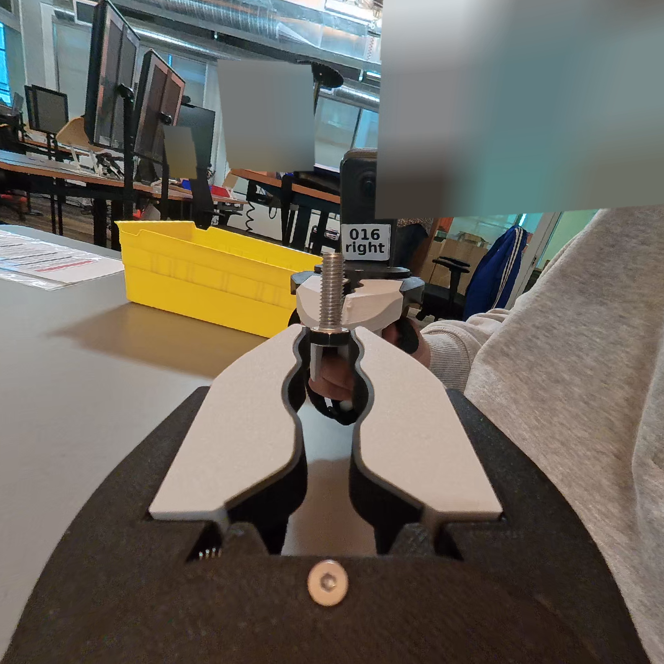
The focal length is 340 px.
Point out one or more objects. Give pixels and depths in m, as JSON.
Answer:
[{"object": "upright bolt", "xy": [332, 295], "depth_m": 0.135}]

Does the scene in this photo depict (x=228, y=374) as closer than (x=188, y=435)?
No

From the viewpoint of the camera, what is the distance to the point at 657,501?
153 millimetres

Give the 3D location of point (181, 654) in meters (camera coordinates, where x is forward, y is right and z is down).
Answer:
(0.040, -0.019, 0.042)

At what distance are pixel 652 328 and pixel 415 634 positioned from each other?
0.750 ft

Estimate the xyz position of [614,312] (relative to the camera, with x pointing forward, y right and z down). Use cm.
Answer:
(20.7, 17.3, -1.1)

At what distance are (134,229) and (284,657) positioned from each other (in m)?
0.51

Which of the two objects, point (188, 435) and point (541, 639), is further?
point (188, 435)

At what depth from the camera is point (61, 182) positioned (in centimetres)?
210.2

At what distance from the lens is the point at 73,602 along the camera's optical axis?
0.160 feet

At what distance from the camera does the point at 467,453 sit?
0.240 ft

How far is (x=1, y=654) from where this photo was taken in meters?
0.12

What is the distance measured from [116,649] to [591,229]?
29.5 cm

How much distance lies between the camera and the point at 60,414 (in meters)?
0.24

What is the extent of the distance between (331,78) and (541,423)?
3.47 meters

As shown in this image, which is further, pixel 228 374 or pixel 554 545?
pixel 228 374

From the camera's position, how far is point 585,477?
19.4 centimetres

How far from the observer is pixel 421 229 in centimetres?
231.5
